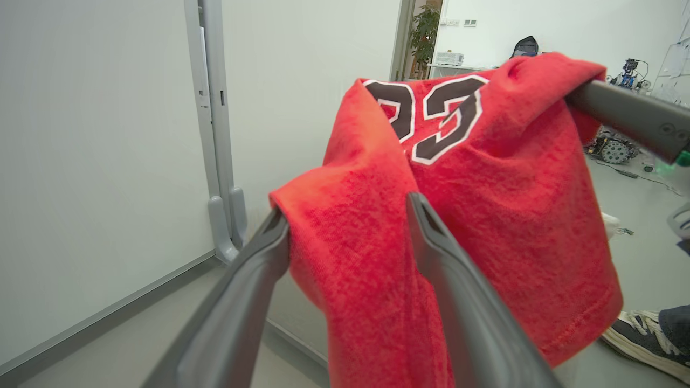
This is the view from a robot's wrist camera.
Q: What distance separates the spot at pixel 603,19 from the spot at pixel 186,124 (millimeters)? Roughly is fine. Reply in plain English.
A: Somewhere around 3995 mm.
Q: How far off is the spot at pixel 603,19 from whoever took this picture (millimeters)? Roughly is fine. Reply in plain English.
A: About 2583 mm.
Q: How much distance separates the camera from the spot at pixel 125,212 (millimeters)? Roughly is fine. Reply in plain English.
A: Roughly 503 mm.
